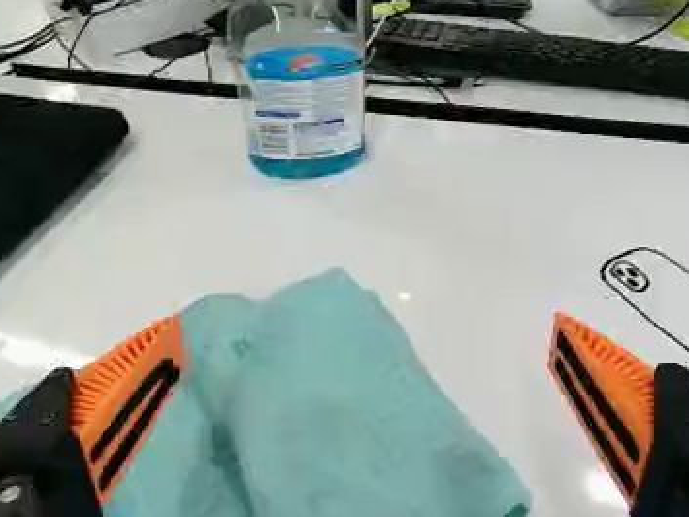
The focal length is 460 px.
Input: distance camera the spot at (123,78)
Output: around 56.3cm
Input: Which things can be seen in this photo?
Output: A cloth, a bottle of liquid, a keyboard, cables, a phone outline and gripper fingers
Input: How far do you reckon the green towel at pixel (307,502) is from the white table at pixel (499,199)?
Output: around 28.7cm
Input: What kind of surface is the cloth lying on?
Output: It is lying on a shiny white tabletop.
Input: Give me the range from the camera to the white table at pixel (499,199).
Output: around 39.3cm
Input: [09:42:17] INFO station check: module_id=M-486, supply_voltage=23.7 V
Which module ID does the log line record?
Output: M-486
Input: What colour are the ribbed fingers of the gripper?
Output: The gripper's fingers are orange with black strips.
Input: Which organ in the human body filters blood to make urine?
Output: The kidney
